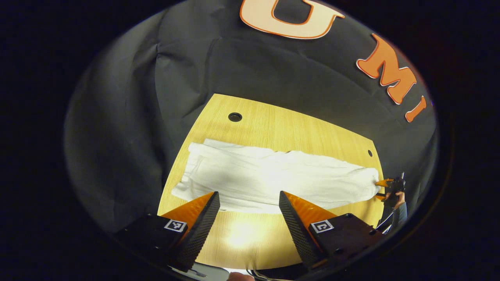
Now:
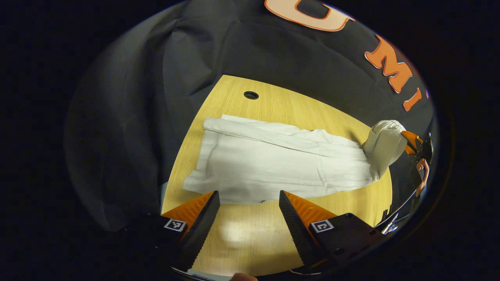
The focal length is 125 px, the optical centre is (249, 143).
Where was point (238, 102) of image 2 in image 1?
[221, 126]
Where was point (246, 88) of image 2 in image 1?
[232, 109]
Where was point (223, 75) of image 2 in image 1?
[214, 94]
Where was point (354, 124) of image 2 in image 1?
[347, 139]
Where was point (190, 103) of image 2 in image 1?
[184, 122]
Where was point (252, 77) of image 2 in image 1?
[241, 96]
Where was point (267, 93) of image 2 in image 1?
[251, 114]
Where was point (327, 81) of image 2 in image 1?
[315, 97]
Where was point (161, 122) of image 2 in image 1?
[163, 137]
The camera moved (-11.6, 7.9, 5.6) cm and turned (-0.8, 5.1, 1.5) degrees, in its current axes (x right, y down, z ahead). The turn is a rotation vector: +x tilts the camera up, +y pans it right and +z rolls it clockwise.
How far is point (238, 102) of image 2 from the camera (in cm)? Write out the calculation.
Match in image 1: (221, 126)
Lens distortion: too large to triangulate
Estimated depth ≈ 41.4 cm
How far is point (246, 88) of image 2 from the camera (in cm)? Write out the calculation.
Match in image 1: (232, 109)
Lens distortion: too large to triangulate
Estimated depth ≈ 48.9 cm
